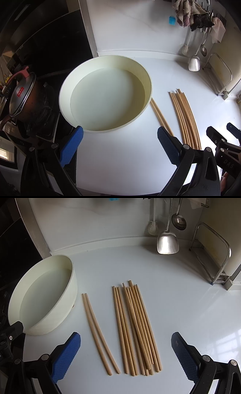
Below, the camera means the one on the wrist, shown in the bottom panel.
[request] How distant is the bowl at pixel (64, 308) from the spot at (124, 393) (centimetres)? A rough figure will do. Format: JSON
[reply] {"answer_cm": 24}
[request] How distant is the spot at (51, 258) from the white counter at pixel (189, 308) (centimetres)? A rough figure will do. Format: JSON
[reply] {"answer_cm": 49}
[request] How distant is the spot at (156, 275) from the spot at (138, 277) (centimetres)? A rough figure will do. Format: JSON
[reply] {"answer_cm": 6}
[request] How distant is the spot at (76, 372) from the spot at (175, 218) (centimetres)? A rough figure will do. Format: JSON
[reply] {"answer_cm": 55}
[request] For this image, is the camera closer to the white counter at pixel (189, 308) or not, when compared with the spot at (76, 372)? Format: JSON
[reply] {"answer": false}
